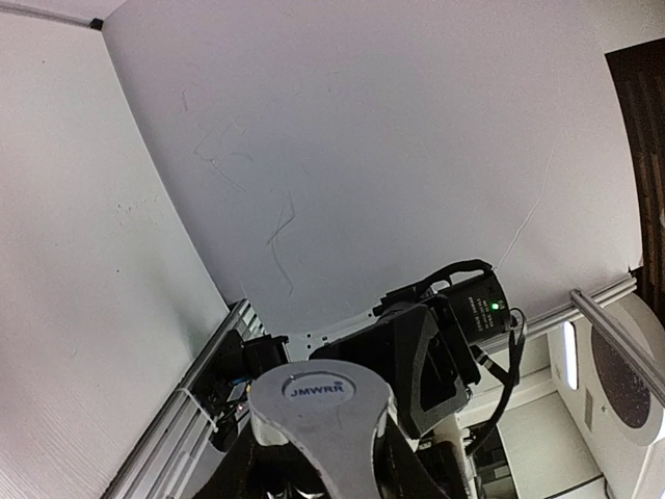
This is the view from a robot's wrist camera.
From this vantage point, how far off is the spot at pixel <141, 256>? Estimated at 21.7 inches.
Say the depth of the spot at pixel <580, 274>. Approximately 25.8 inches.
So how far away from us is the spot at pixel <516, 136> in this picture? The camera is 23.2 inches from the spot at pixel <516, 136>.
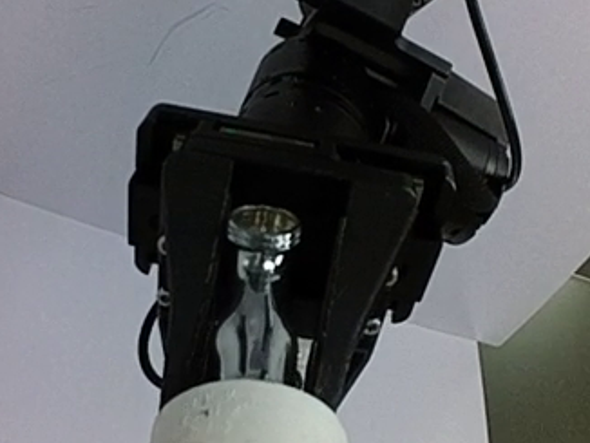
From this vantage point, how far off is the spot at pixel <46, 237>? Estimated at 34.9 inches.
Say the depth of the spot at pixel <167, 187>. Approximately 6.5 inches.
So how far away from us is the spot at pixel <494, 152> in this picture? The camera is 10.9 inches from the spot at pixel <494, 152>.
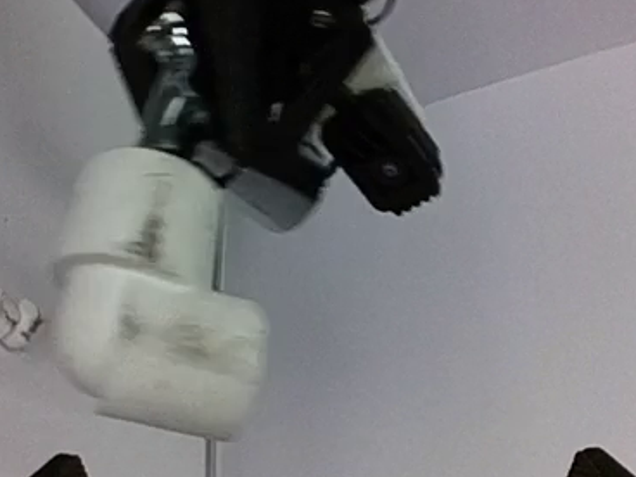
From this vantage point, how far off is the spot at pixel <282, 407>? Estimated at 31.2 inches.
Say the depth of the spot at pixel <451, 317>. Approximately 29.9 inches.
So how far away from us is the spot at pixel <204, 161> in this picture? The camera is 6.0 inches from the spot at pixel <204, 161>.
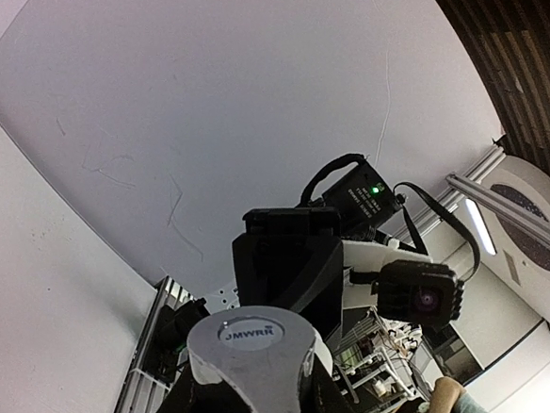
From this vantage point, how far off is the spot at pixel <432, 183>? Estimated at 29.1 inches.
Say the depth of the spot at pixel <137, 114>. Approximately 24.7 inches.
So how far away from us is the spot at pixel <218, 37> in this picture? The camera is 23.0 inches from the spot at pixel <218, 37>.
